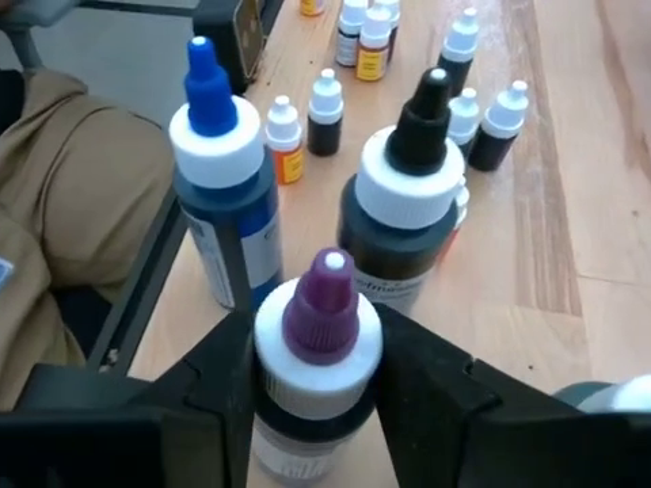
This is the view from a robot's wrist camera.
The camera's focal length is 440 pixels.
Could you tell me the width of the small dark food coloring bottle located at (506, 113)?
That'd be about 1.8 cm.
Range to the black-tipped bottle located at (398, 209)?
About 11.6 cm from the camera.
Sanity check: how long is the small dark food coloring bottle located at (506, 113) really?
close to 4.7 cm
